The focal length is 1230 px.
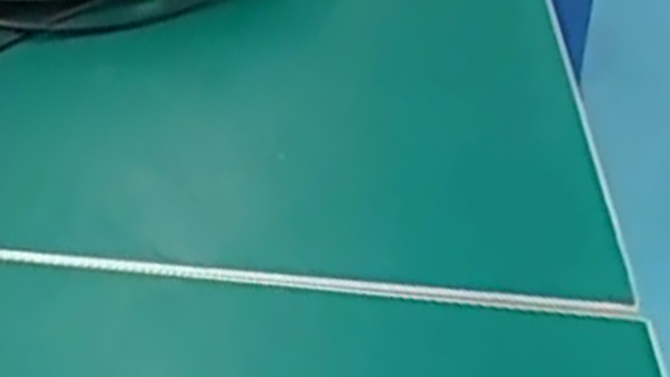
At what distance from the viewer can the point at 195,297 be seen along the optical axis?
0.446 metres

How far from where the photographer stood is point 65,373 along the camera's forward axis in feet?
1.347

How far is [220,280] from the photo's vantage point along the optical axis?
1.508 feet

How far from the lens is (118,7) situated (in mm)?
611

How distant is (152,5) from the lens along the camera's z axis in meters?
0.626
